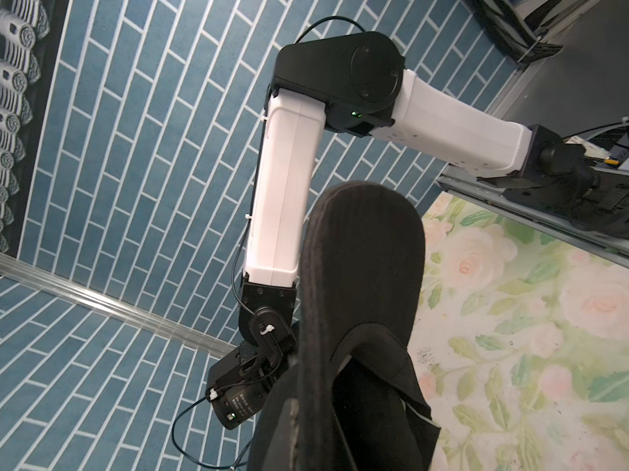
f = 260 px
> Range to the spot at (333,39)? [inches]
10.0
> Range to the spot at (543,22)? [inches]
24.0
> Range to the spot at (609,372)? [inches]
11.5
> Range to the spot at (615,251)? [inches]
13.5
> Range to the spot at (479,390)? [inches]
15.3
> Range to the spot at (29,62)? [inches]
19.6
